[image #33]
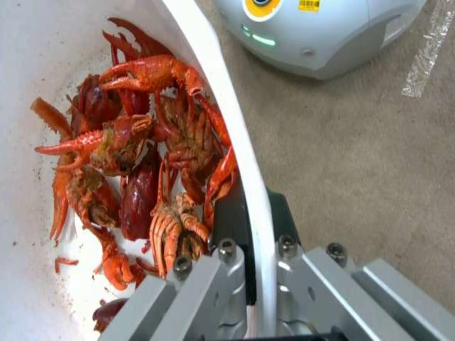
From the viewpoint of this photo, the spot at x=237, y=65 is 78.9 centimeters away.
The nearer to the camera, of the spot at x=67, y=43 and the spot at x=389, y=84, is the spot at x=67, y=43.
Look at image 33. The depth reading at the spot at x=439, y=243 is 58.0 centimeters.
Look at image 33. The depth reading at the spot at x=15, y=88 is 18.0 centimeters.
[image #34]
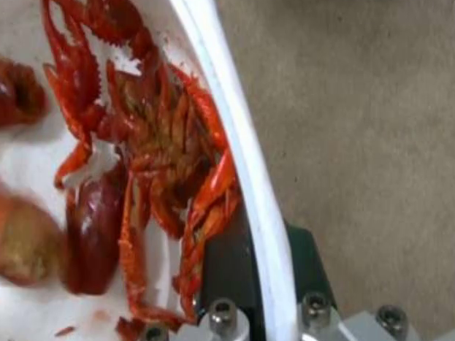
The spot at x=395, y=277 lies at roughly 69.8 centimeters from the camera.
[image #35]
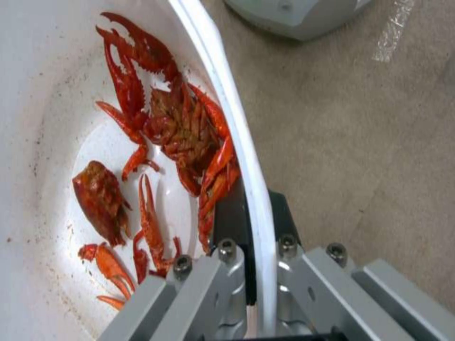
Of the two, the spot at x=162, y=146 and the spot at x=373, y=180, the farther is the spot at x=373, y=180.
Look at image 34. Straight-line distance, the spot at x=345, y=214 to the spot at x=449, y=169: 19.6 centimeters.
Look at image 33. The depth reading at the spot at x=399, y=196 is 61.1 centimeters.
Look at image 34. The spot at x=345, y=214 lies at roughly 72.8 centimeters from the camera.
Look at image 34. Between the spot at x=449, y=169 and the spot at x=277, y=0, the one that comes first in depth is the spot at x=449, y=169.
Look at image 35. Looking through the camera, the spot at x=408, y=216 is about 63.0 centimeters away.
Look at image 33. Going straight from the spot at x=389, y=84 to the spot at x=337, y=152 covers 18.7 centimeters.
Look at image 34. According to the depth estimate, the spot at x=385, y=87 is 69.7 centimeters from the camera.
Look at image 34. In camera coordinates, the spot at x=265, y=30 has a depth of 77.4 centimeters.
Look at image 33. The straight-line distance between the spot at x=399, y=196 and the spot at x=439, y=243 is 12.0 centimeters.
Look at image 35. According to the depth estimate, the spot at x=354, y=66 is 65.8 centimeters from the camera.
